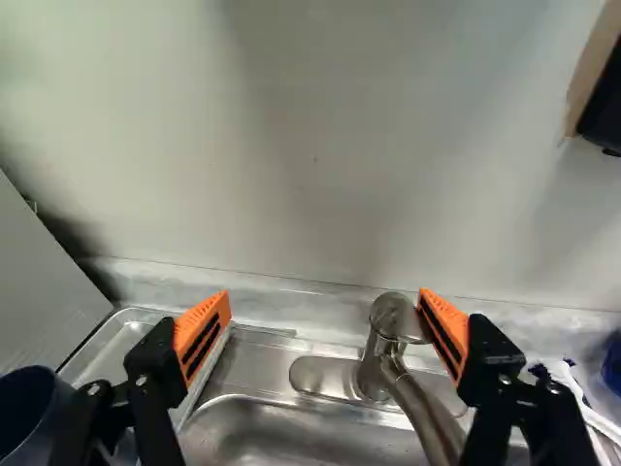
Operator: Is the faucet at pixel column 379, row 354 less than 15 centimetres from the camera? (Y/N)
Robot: N
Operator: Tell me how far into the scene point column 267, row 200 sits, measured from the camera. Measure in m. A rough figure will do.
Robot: The z-distance from the camera to point column 267, row 200 is 0.31 metres.
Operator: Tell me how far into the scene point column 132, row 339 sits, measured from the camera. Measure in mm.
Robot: Seen from the camera, point column 132, row 339 lies at a depth of 414 millimetres.
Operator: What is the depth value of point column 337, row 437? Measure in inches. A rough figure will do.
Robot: The estimated depth of point column 337, row 437 from the camera is 13 inches.
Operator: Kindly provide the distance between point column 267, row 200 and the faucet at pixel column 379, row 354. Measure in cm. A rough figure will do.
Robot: The actual distance between point column 267, row 200 and the faucet at pixel column 379, row 354 is close to 24 centimetres.
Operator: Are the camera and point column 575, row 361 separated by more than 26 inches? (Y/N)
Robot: N
